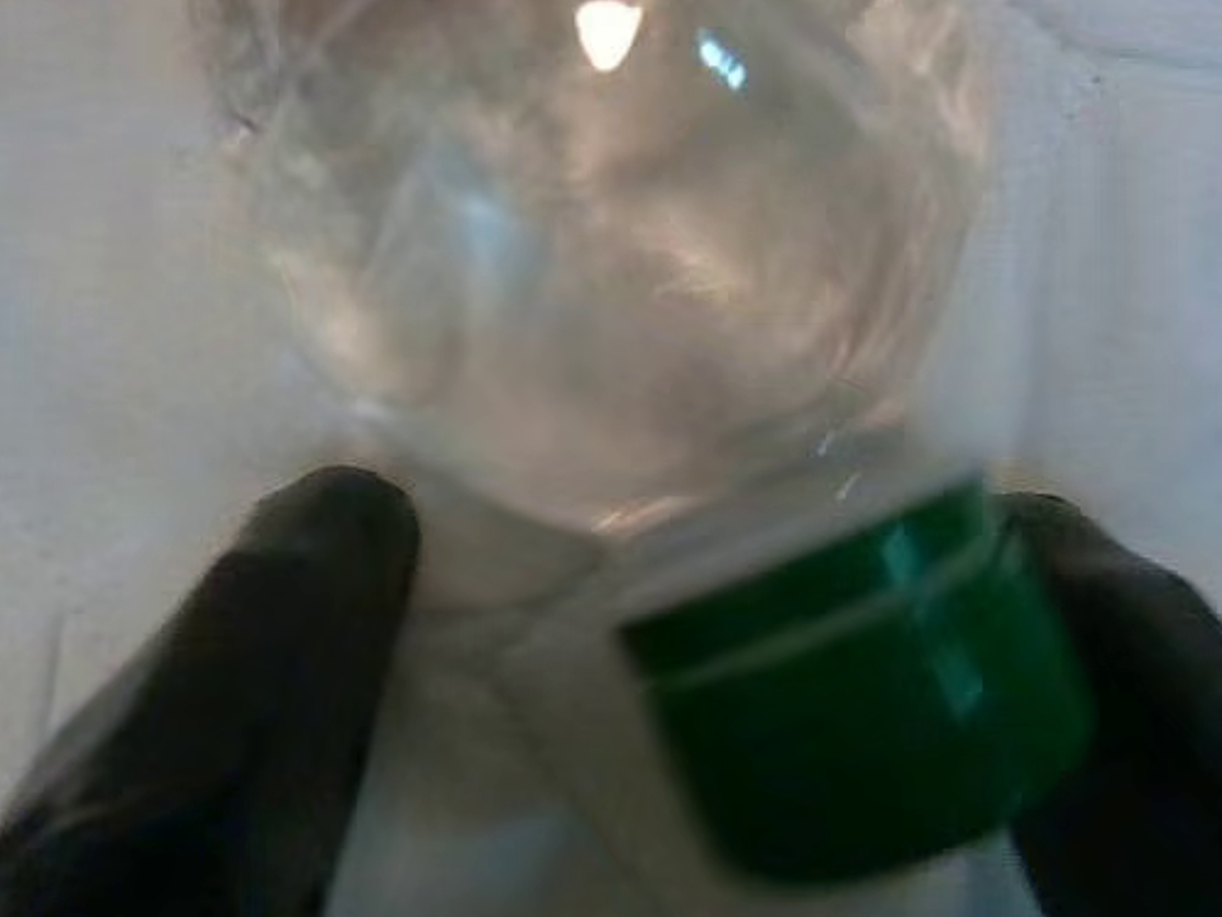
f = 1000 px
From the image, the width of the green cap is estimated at 3 centimeters.
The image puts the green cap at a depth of 6 centimeters.
